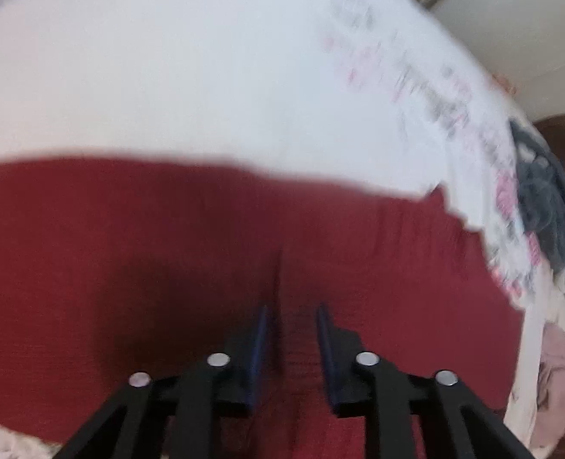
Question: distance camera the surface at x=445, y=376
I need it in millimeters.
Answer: 59 mm

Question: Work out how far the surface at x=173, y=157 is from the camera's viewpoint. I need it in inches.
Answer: 5.8 in

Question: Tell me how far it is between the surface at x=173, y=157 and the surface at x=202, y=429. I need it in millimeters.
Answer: 144 mm

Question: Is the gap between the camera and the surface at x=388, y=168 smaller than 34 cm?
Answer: Yes

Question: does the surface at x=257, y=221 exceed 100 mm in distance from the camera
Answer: Yes

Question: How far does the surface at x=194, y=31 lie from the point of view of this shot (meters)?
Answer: 0.185 m

